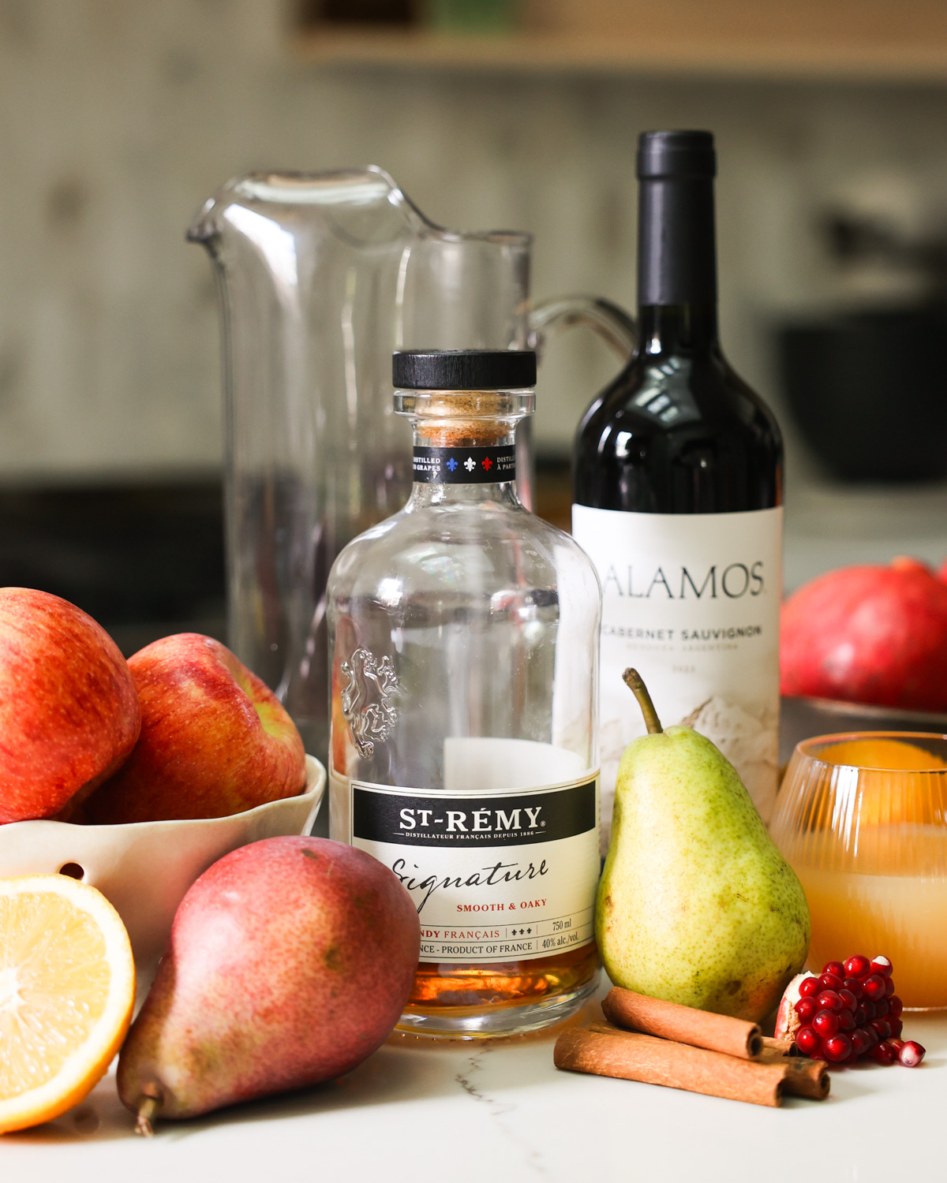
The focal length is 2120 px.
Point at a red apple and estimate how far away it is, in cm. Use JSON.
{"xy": [201, 740], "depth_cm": 66.7}
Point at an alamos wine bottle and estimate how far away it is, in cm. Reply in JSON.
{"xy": [686, 496], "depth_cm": 74.8}
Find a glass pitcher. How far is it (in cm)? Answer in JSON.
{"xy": [335, 386], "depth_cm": 82.5}
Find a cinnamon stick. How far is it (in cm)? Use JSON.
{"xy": [669, 1064], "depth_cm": 62.6}
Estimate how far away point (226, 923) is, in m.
0.614
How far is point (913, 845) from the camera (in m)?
0.686
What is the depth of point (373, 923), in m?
0.617
